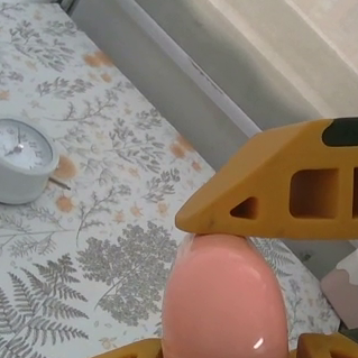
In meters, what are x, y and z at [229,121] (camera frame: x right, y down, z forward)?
(0.095, -0.106, 0.819)

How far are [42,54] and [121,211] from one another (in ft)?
0.906

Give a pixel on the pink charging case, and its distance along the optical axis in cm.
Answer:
(227,305), 6.6 cm

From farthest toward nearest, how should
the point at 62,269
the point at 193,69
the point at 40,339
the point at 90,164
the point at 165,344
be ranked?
1. the point at 193,69
2. the point at 90,164
3. the point at 62,269
4. the point at 40,339
5. the point at 165,344

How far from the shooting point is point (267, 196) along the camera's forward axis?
8.9 cm

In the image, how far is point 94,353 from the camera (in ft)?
1.328

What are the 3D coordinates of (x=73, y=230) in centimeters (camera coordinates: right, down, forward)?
(-11.2, 5.6, 48.4)

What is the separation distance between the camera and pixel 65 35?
0.730 meters

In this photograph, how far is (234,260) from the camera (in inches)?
2.78

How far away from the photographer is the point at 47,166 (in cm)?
46.0

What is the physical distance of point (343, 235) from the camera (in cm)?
8.8

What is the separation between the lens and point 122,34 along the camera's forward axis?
2.817 feet

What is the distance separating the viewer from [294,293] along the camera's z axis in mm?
642

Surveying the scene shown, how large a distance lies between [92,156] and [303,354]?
52.4 centimetres

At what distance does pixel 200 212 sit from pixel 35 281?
36.5 cm

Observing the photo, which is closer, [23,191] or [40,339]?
[40,339]

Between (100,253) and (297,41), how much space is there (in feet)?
1.590

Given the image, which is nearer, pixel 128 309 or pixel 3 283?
pixel 3 283
